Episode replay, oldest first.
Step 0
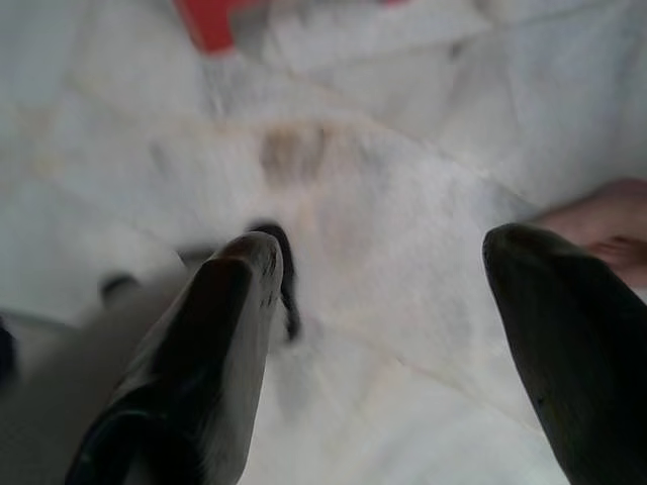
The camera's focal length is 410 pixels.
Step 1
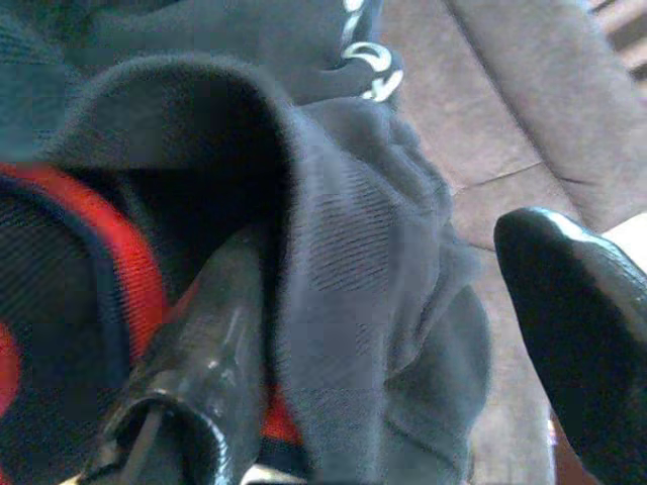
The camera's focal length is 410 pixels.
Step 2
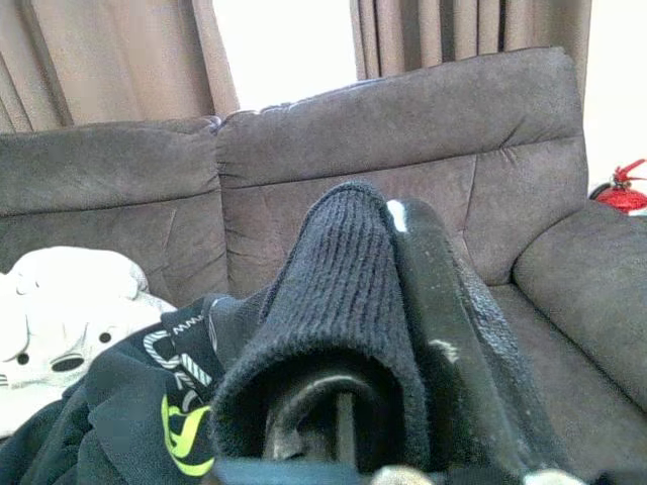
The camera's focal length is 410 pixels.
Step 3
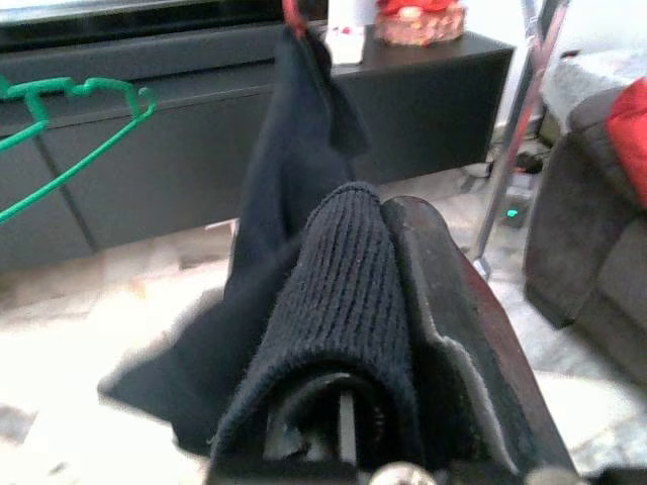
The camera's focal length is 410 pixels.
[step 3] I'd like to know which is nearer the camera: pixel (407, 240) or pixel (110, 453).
pixel (407, 240)
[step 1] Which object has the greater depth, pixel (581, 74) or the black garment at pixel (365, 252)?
pixel (581, 74)
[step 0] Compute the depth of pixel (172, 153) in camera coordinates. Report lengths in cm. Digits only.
62.7
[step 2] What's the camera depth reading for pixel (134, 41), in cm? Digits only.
112.4
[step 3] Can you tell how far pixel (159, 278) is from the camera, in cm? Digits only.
110.3
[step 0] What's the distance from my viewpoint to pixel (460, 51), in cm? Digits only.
61.5
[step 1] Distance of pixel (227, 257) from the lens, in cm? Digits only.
6.9
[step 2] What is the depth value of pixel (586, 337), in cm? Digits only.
67.6
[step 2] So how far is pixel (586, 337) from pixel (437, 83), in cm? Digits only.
60.0
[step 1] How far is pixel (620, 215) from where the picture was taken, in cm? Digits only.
93.1
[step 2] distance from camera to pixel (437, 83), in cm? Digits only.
92.7
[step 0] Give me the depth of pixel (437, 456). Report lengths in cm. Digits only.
66.0
